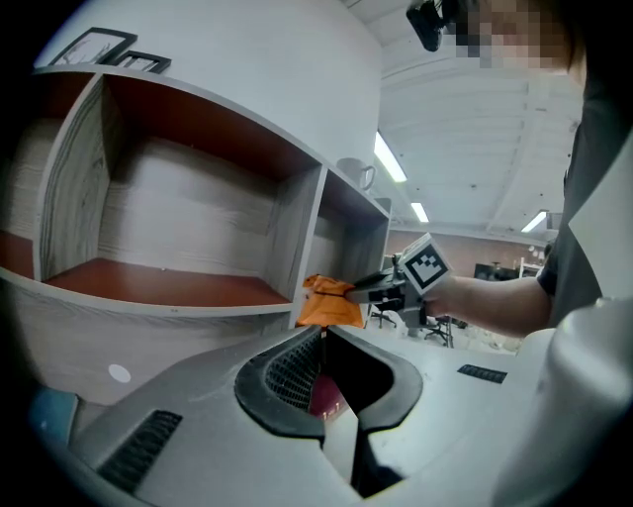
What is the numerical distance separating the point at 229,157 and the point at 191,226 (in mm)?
131

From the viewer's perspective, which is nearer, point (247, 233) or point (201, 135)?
point (201, 135)

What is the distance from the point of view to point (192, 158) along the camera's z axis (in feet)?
0.581

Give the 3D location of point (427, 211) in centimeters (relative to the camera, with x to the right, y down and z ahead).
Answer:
(301.3, -116.0, 352.2)

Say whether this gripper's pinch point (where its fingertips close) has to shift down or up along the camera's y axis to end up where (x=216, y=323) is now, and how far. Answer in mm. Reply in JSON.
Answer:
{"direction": "down", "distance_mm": 81}

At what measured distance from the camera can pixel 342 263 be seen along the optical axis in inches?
18.05

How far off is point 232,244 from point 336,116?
47.7cm

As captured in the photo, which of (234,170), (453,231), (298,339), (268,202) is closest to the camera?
(298,339)

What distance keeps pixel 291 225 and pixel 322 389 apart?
1.470ft

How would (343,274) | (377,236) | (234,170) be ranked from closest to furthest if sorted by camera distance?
1. (234,170)
2. (377,236)
3. (343,274)

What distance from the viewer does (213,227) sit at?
0.223 m

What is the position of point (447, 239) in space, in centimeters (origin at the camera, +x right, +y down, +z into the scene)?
(375.0, -41.4, 355.7)

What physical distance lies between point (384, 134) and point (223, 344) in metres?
2.547

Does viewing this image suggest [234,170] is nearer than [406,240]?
Yes

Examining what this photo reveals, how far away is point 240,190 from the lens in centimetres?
24.4

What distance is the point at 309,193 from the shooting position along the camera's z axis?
209mm

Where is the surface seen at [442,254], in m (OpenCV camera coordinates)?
(0.185, 0.002, 0.186)

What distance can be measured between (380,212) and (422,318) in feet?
0.818

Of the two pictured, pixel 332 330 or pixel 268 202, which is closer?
pixel 332 330

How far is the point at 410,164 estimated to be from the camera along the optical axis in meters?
2.079

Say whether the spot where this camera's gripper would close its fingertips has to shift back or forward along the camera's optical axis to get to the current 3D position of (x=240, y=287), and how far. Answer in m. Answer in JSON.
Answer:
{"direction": "forward", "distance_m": 0.098}

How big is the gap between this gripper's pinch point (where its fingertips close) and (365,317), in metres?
0.300

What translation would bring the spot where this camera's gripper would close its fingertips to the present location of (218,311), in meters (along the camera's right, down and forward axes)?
(-0.113, 0.007, 0.023)

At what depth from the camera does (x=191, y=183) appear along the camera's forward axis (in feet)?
0.611

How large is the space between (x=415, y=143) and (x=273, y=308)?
2579 millimetres

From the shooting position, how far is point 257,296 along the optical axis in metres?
0.193

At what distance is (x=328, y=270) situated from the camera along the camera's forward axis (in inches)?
17.06
